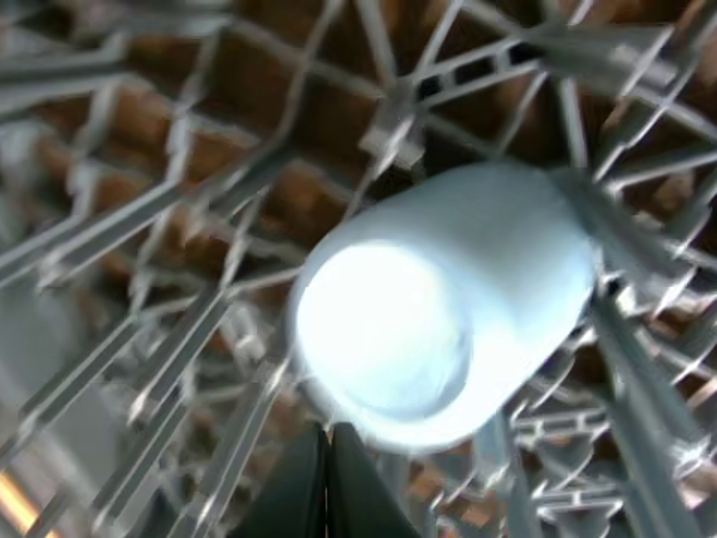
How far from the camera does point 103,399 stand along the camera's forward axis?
26.1cm

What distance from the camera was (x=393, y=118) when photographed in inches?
6.88

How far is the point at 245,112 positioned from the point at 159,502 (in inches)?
9.35

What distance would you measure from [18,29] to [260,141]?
10.6cm

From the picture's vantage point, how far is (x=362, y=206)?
0.644 ft

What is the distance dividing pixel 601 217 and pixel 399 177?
74 millimetres

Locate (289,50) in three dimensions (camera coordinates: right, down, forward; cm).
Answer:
(-2.6, -8.1, 17.7)

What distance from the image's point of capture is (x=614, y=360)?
18.4 centimetres

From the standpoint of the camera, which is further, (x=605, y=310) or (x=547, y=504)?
(x=547, y=504)

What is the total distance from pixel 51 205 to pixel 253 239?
0.106 metres

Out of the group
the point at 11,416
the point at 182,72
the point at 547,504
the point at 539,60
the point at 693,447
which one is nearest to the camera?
the point at 693,447

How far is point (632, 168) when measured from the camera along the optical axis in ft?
0.601

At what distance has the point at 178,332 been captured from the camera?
19.2 cm

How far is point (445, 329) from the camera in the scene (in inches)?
4.01

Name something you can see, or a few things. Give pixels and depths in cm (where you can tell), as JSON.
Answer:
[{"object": "rack lattice", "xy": [75, 269], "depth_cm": 14.5}, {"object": "cup", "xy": [450, 299]}]

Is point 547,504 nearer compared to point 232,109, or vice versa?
point 232,109

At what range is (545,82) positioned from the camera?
17.7cm

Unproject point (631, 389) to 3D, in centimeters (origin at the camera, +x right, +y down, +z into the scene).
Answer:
(9.1, 4.1, 16.9)
